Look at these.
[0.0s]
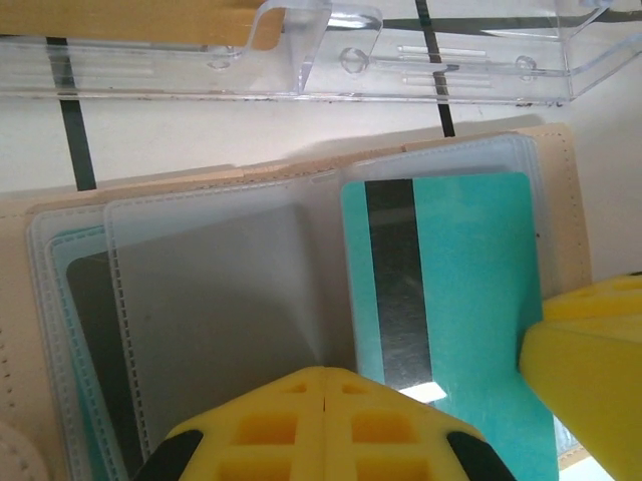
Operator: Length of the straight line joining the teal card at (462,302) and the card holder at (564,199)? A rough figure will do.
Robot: 6 cm
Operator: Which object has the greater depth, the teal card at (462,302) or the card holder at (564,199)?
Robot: The card holder
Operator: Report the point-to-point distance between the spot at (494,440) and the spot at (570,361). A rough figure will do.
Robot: 3 cm
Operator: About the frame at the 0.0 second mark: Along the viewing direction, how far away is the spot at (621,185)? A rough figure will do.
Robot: 14 cm
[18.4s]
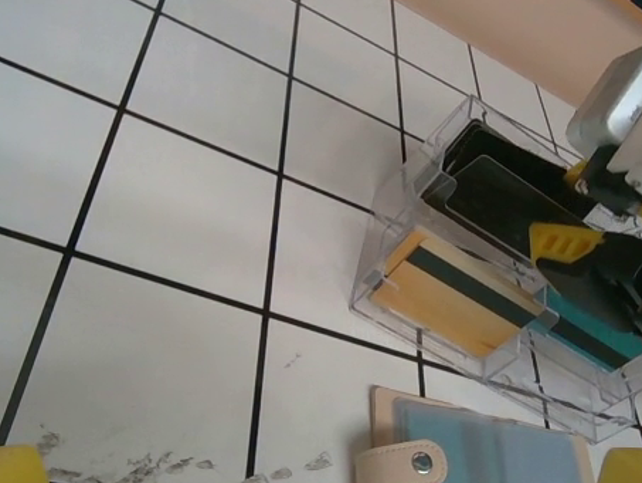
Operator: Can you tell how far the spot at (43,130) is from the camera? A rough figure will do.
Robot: 28 cm
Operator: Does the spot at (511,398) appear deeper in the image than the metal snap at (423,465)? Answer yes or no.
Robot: Yes
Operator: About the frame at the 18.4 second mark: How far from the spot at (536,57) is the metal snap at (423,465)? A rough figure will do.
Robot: 53 cm
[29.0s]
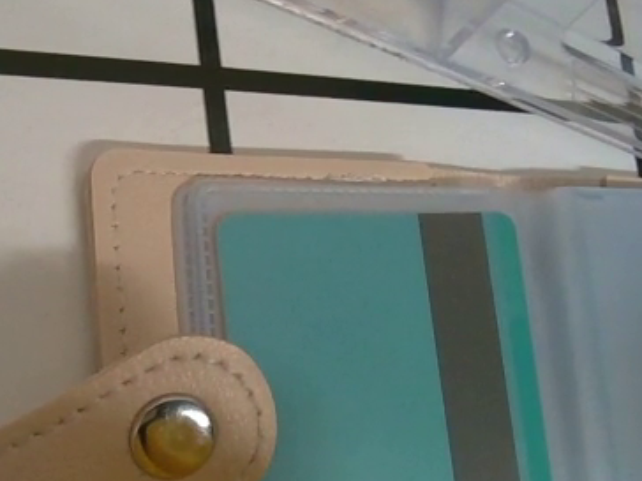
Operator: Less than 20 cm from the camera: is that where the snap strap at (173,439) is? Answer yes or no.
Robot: Yes
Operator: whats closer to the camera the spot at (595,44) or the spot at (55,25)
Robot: The spot at (55,25)
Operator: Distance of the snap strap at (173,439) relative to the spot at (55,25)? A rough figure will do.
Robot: 7 cm
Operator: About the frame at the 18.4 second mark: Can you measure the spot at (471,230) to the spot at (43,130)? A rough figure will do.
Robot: 23 cm
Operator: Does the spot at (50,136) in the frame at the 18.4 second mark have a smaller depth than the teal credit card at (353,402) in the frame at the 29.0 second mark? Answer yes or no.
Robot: No
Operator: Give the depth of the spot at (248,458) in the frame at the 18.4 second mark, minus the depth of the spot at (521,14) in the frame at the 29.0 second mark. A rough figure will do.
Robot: 9 cm
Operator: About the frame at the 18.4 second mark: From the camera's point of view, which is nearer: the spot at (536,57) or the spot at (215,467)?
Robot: The spot at (215,467)
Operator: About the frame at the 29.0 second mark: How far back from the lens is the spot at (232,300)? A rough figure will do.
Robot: 10 cm
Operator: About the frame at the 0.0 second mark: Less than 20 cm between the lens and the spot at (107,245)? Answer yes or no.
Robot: Yes
